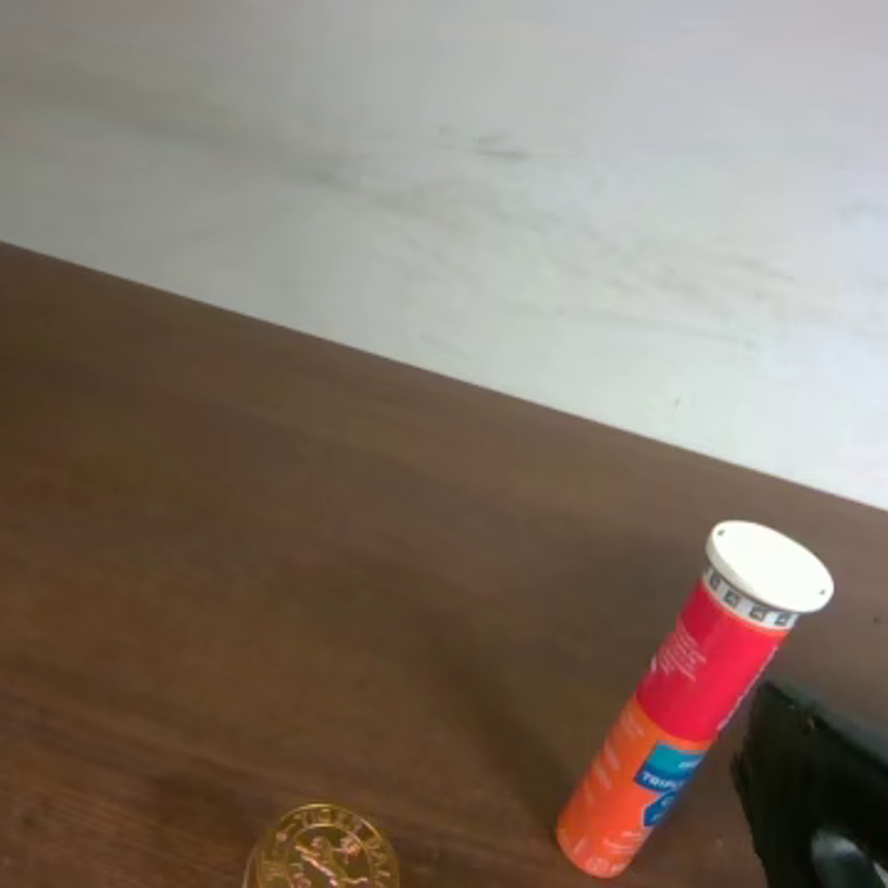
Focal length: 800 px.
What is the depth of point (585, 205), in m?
0.555
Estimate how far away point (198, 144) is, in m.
0.590
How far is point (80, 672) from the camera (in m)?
0.306
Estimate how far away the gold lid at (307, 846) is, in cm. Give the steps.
Real size ≈ 4.4 cm
Edge pixels: (257, 846), (388, 846)
Size in pixels = 388 - 257 = 131 px
Distance from the camera = focal length × real size / size in pixels = 800 × 4.4 / 131 = 26.9 cm
